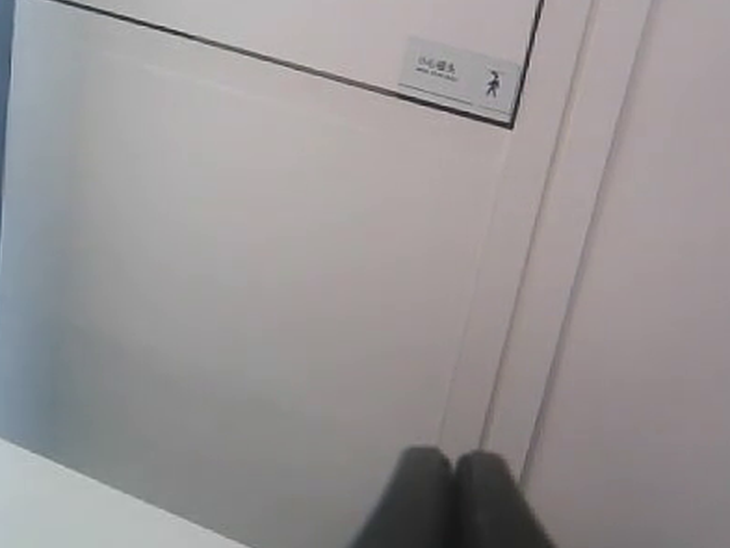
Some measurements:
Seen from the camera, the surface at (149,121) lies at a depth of 115.6 cm.
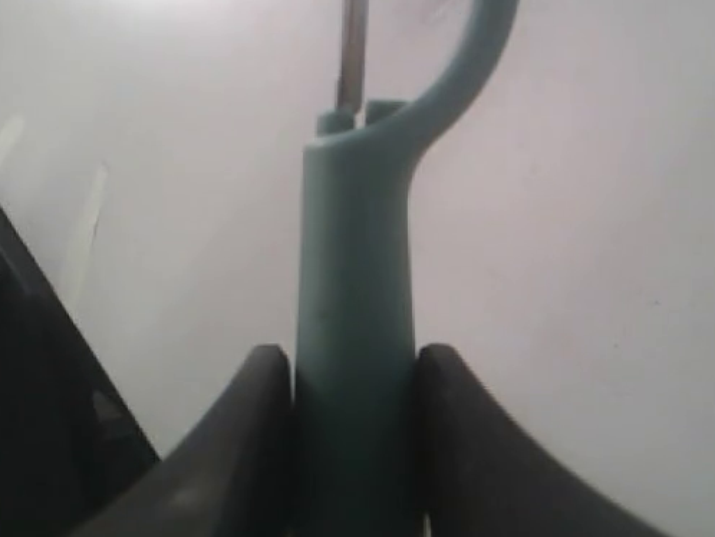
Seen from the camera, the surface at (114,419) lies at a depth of 35.4 cm.
